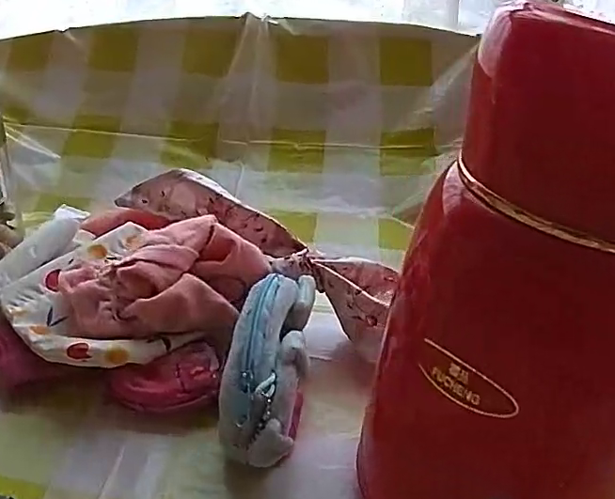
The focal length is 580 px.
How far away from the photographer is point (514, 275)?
171 millimetres

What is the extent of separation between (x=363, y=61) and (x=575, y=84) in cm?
47.6

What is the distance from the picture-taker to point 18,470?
0.267 metres

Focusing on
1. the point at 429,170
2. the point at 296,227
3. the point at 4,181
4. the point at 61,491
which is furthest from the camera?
the point at 429,170

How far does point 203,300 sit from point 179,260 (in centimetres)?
2.7

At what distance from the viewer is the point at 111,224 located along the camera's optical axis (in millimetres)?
422

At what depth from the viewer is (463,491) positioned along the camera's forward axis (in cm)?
19.5

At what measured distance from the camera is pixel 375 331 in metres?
0.333

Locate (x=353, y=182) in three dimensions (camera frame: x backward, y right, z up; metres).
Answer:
(-0.565, 0.045, 0.066)

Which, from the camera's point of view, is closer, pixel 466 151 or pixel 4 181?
pixel 466 151

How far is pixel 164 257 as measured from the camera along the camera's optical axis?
316 mm

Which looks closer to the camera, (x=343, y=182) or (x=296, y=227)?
(x=296, y=227)

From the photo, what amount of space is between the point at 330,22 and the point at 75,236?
0.372m

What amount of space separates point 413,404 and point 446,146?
1.357 feet

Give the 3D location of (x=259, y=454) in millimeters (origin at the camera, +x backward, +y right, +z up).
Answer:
(-255, -22, -94)

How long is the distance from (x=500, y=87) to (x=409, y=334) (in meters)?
0.093

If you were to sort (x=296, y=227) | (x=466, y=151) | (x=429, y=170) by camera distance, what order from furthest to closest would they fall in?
1. (x=429, y=170)
2. (x=296, y=227)
3. (x=466, y=151)

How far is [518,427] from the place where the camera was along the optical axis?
174 mm

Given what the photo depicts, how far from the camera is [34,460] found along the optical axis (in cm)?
27.4

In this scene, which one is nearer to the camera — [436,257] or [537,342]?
[537,342]

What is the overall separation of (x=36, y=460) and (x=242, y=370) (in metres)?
0.131

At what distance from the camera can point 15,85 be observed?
609 mm

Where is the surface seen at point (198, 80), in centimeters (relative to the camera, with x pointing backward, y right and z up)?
(-60.6, -11.4, 18.7)
